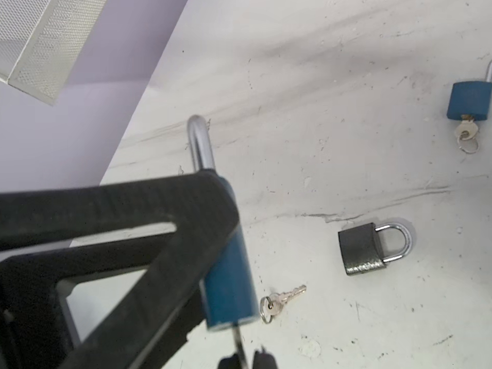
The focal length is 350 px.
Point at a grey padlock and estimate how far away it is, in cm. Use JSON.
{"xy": [360, 245], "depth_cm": 25.8}
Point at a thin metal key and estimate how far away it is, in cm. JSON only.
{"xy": [271, 303], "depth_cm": 29.8}
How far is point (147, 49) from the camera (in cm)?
57.8
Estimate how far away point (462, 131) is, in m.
0.247
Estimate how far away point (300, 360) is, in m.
0.269
